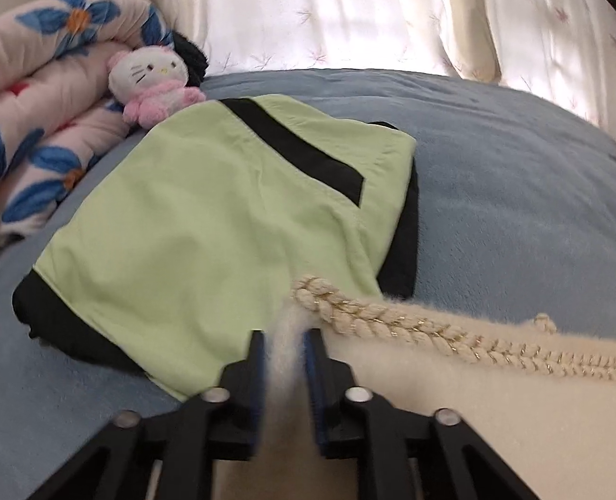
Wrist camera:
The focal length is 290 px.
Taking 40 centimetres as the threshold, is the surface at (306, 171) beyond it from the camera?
no
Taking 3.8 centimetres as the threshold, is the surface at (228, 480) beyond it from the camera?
yes
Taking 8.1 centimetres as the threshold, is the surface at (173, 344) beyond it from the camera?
yes
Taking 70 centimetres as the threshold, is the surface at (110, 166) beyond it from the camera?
no
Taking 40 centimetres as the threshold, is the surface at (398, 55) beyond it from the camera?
yes
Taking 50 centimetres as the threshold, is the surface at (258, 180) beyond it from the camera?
no
